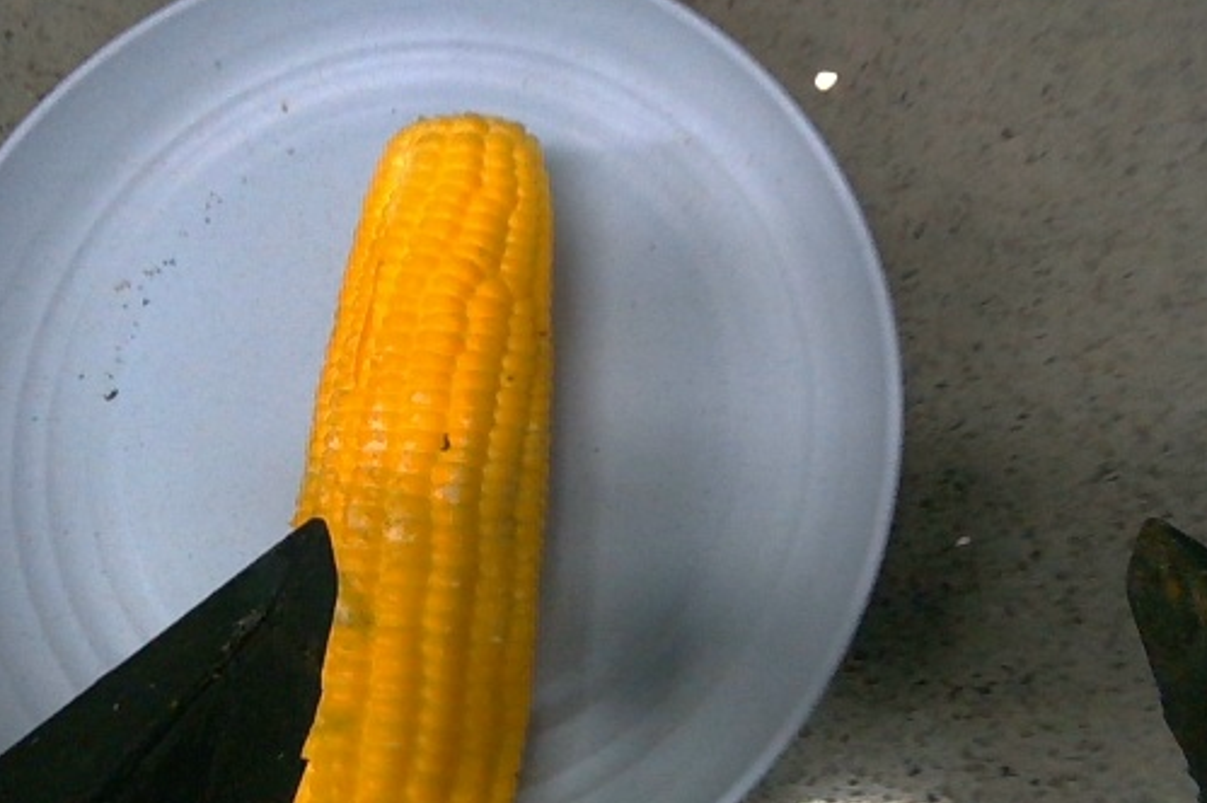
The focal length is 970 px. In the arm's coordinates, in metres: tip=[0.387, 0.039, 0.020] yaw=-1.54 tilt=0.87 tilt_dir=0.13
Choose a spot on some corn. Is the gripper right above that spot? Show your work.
Corn: at (426, 460)
Going straight down, the gripper lands at: (724, 607)
Offset right in the picture ≈ -0.053 m
Offset up in the picture ≈ 0.023 m
Picture right, in the arm's axes = (cos(yaw), sin(yaw)) = (cos(-1.54), sin(-1.54)) = (0.031, -1.000)
Picture up, in the arm's axes = (-sin(yaw), cos(yaw)) = (1.000, 0.031)
Move = offset right × picture right + offset up × picture up = -0.053 × (0.031, -1.000) + 0.023 × (1.000, 0.031) = (0.021, 0.054) m
Goal = tip + move = (0.387, 0.039) + (0.021, 0.054) = (0.408, 0.093) m
Length of the move = √(0.021² + 0.054²) = 0.058 m
Lined up (within 0.02 m)? 0.058 ≥ 0.02, so no
